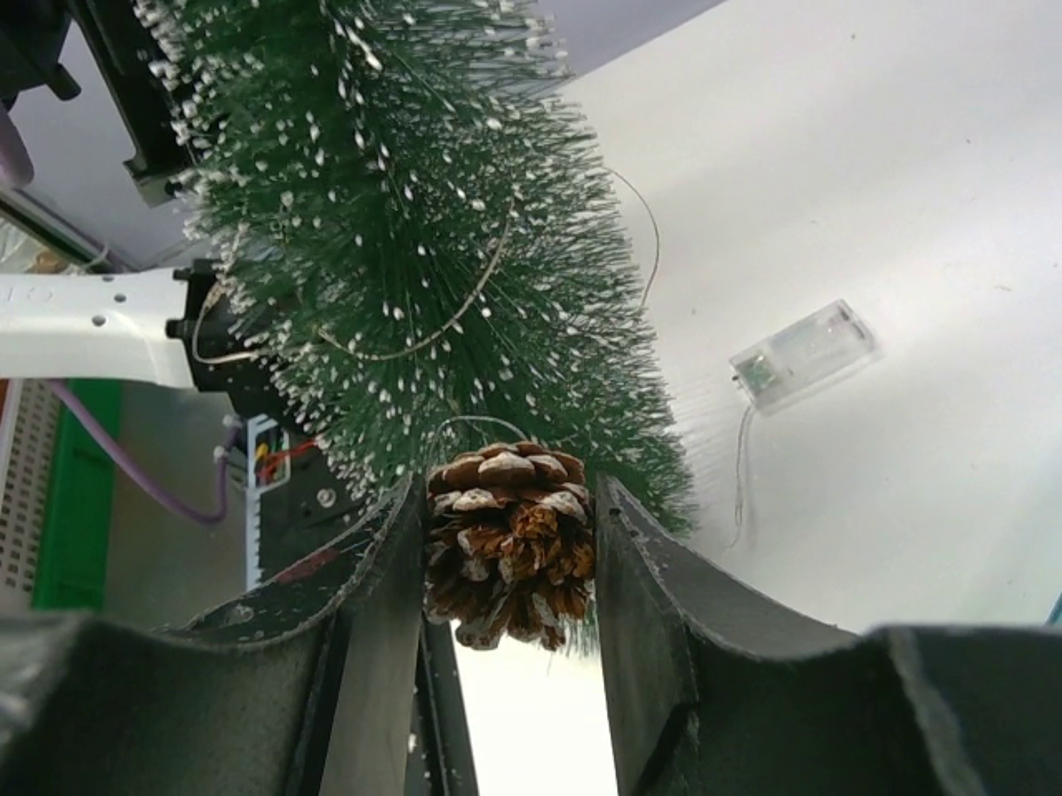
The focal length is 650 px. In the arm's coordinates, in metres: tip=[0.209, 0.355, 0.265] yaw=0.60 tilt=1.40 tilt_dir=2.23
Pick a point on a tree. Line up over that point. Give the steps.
Tree: at (440, 274)
Going straight down, the gripper lands at: (514, 491)
Offset right in the image ≈ -0.009 m
Offset up in the image ≈ 0.045 m
Image right, in the arm's axes = (cos(yaw), sin(yaw)) = (cos(0.60), sin(0.60)) = (0.825, 0.565)
Image up, in the arm's axes = (-sin(yaw), cos(yaw)) = (-0.565, 0.825)
Move = offset right × image right + offset up × image up = -0.009 × (0.825, 0.565) + 0.045 × (-0.565, 0.825) = (-0.033, 0.032) m
New position = tip + move = (0.209, 0.355) + (-0.033, 0.032) = (0.176, 0.387) m
Distance to move = √((-0.033)² + 0.032²) = 0.046 m
Lined up before moving (within 0.02 m)? 0.046 ≥ 0.02, so no
